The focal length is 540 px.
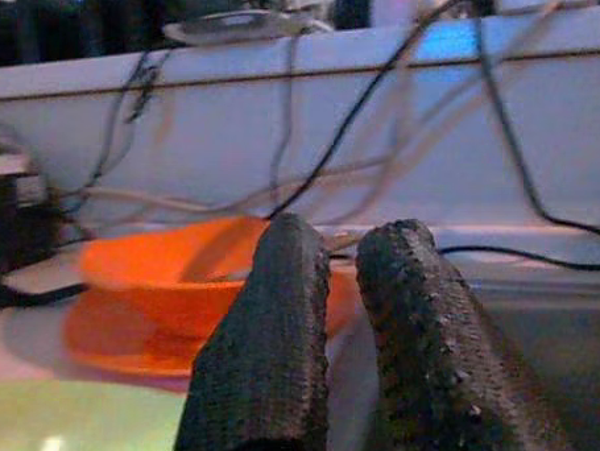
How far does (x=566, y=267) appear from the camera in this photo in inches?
19.04

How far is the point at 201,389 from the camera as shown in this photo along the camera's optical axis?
6.5cm

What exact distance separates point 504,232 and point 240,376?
0.482 m

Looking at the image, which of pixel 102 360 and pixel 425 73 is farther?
pixel 425 73

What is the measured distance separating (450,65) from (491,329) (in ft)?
1.488

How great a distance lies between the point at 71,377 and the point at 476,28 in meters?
0.422

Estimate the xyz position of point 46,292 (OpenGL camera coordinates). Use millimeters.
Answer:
(-231, -60, -488)

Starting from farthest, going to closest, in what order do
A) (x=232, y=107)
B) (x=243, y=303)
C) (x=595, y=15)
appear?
1. (x=232, y=107)
2. (x=595, y=15)
3. (x=243, y=303)

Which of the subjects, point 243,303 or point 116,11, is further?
point 116,11

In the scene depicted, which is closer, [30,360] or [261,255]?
[261,255]

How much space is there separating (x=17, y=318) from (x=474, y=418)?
0.482 meters

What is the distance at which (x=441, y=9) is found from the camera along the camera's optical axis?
470 millimetres

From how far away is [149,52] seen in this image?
0.569 meters

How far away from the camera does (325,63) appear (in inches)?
20.21

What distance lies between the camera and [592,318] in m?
0.414

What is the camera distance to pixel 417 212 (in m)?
0.528

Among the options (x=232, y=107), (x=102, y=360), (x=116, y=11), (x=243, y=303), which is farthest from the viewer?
(x=116, y=11)

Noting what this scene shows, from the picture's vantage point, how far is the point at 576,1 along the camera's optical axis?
41.9 cm

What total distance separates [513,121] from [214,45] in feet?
1.012

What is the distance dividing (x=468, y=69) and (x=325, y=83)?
138 millimetres

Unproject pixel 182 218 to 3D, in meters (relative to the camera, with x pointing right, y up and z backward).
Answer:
(-0.131, 0.009, -0.598)

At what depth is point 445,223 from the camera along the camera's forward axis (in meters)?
0.522

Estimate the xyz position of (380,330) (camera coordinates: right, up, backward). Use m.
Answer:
(0.012, -0.016, -0.081)
